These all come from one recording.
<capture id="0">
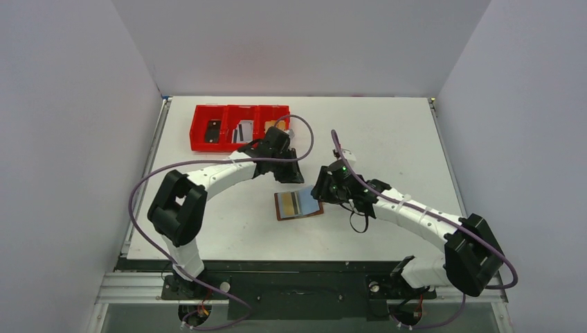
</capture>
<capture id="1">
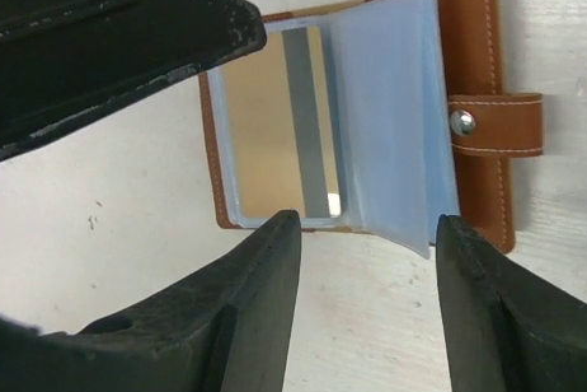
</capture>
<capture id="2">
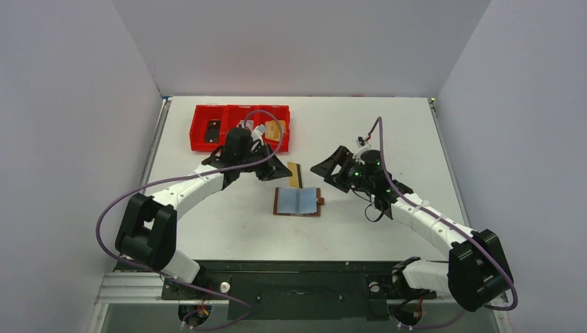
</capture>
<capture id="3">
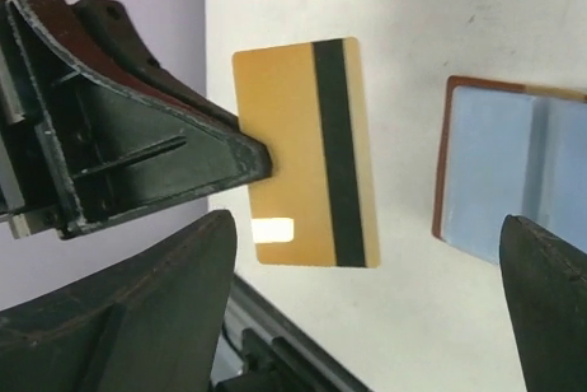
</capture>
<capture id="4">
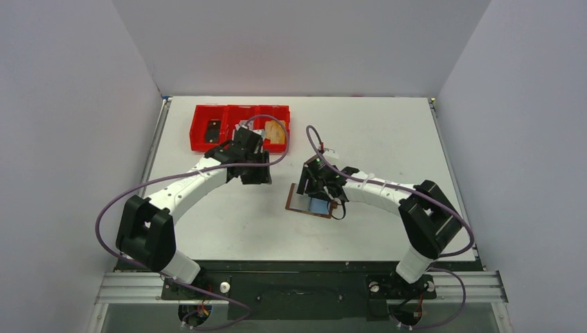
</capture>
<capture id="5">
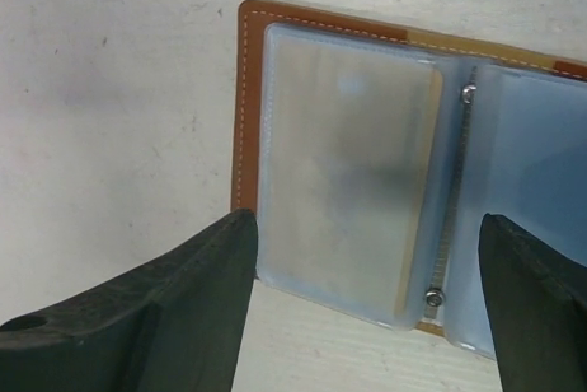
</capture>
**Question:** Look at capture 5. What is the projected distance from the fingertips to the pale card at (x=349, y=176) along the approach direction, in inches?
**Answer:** 1.1 inches

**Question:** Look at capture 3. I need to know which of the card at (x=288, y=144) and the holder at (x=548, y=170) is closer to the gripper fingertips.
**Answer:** the card

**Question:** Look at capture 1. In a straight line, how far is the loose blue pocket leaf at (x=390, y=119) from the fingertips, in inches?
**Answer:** 3.1 inches

